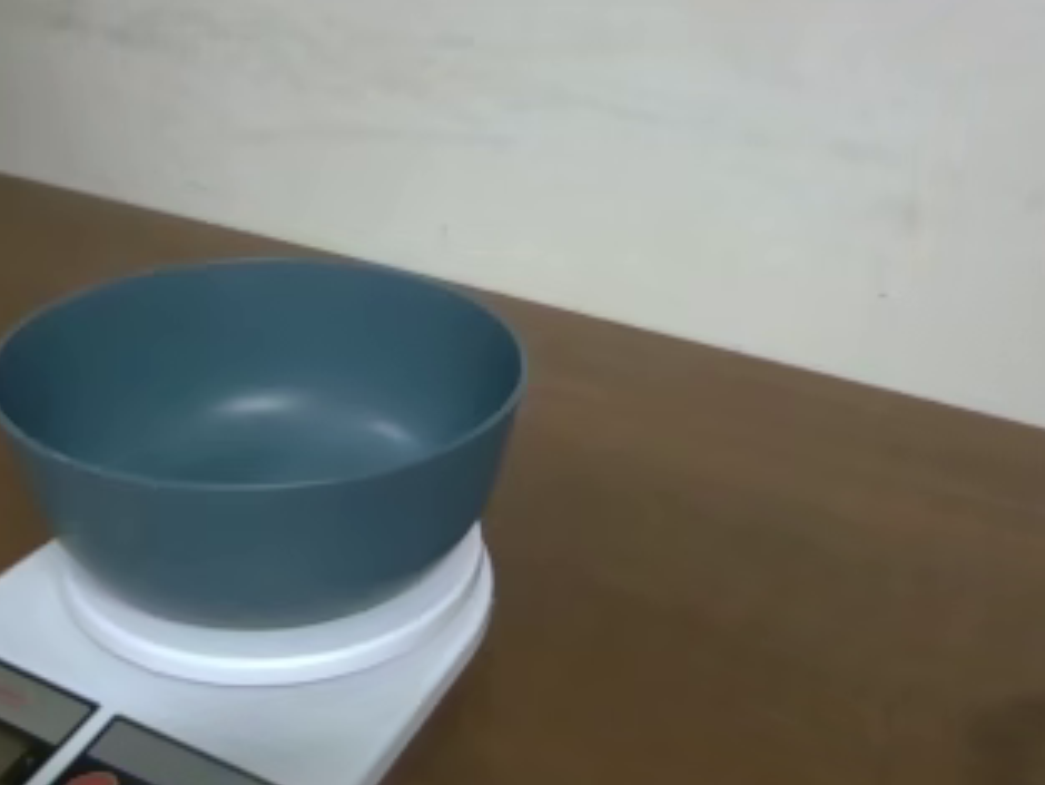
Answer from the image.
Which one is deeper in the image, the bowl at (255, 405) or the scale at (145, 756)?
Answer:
the bowl
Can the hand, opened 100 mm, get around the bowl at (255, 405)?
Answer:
no
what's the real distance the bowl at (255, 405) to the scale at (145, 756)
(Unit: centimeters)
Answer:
16 cm
